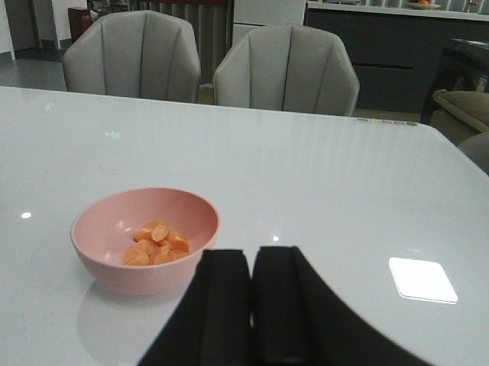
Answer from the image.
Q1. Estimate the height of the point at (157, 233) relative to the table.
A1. Its height is 0.03 metres.

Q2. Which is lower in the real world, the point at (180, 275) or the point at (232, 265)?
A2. It's the point at (180, 275).

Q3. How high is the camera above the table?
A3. It's 0.27 metres up.

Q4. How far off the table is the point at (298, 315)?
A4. Its height is 0.19 metres.

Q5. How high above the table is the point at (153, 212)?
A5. Its height is 0.04 metres.

